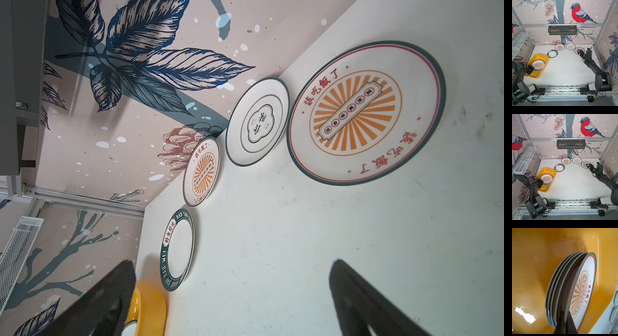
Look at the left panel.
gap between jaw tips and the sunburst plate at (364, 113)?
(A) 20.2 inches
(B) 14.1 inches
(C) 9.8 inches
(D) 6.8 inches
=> C
